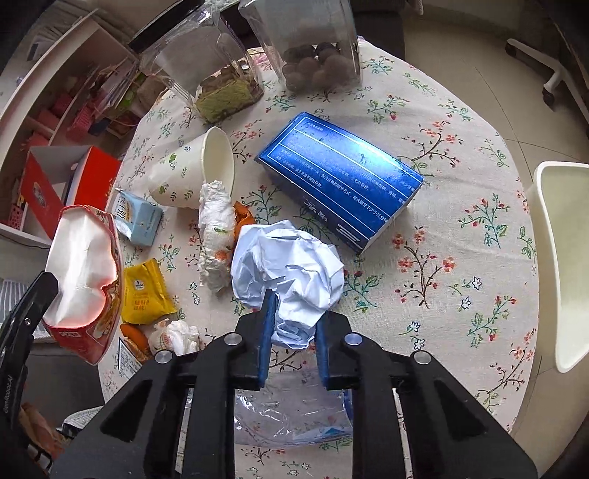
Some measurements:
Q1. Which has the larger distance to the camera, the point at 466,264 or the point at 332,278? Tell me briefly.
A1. The point at 466,264 lies farther out.

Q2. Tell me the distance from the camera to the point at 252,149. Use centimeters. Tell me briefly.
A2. Its depth is about 21.8 cm.

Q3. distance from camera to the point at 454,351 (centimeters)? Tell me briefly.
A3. The point at 454,351 sits about 12.3 cm away.

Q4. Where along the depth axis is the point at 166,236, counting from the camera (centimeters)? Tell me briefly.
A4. Looks like 23.4 cm.

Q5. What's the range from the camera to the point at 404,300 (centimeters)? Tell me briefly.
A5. Approximately 14.7 cm.

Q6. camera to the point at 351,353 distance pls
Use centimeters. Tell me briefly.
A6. Looks like 7.3 cm.

